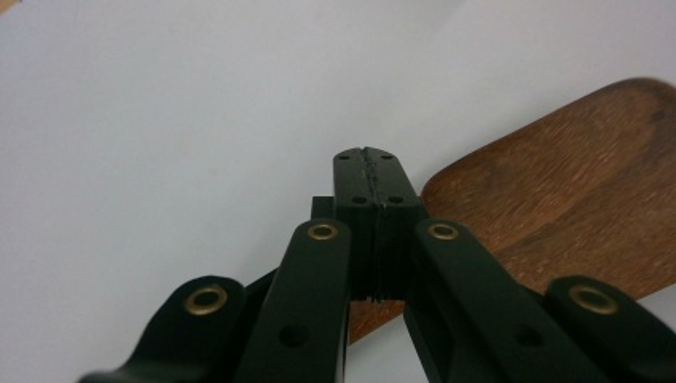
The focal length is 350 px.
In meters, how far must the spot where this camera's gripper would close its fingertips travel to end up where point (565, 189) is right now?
0.088

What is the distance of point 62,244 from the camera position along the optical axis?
0.642ft

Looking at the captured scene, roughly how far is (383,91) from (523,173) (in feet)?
0.330

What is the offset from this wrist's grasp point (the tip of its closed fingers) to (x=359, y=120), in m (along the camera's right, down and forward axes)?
(0.003, -0.045, 0.098)

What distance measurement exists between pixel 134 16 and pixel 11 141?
0.117m

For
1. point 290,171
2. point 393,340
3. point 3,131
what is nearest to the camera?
point 393,340

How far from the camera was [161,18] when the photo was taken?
0.811ft

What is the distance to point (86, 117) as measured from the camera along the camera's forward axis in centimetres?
22.3

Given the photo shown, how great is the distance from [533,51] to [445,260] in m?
0.208

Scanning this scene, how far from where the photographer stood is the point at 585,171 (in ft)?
0.461

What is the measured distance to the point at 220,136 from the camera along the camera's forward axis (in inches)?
8.34

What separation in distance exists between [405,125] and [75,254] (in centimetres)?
20.3

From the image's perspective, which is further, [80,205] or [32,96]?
[32,96]

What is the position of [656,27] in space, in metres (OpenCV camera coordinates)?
(0.200, -0.103, 0.217)

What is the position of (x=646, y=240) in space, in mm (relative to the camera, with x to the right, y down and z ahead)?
(118, 19, 132)

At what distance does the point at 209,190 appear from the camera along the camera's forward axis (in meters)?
0.201

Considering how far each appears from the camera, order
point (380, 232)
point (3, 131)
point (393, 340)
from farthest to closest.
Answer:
point (3, 131)
point (393, 340)
point (380, 232)

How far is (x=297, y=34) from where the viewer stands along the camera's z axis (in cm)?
23.4

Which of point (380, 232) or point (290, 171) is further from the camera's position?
point (290, 171)

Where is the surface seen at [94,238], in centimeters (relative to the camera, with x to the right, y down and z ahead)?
(-13.9, 2.7, 19.6)

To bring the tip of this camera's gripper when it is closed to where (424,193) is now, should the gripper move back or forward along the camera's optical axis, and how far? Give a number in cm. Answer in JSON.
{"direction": "forward", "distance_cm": 4.7}

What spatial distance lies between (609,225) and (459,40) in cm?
14.5

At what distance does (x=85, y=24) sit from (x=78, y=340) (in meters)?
0.217

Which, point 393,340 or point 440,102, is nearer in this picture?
point 393,340

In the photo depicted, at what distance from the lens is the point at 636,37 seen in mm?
215

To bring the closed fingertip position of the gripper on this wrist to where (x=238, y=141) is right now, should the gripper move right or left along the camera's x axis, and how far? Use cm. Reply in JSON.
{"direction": "left", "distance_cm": 7.1}

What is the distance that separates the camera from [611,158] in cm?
14.0
